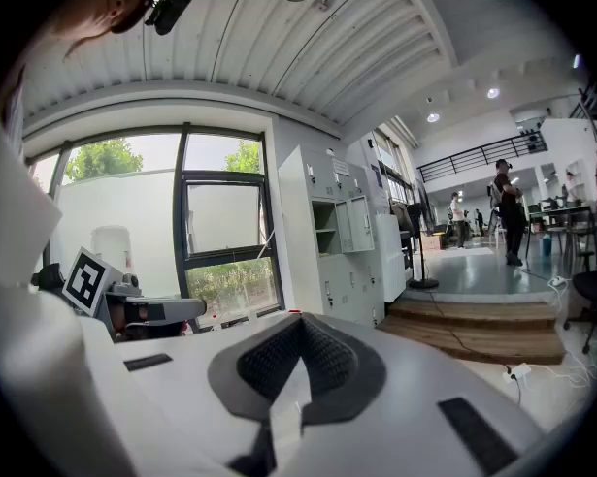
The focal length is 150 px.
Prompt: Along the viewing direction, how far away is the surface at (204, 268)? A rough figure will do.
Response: Somewhere near 1.3 meters.

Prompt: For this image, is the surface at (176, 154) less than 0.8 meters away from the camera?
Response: No.

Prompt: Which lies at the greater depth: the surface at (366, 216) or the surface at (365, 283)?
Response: The surface at (365, 283) sits farther back.

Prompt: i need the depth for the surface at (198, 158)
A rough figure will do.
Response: Roughly 1.3 meters from the viewpoint.

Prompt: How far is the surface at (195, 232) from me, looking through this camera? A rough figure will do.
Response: 1.3 meters or so.

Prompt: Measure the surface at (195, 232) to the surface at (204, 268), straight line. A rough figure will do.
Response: Just about 0.4 meters.

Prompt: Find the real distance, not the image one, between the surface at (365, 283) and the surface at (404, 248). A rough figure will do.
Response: Approximately 1.5 meters.

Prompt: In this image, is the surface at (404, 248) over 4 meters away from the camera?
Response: No.

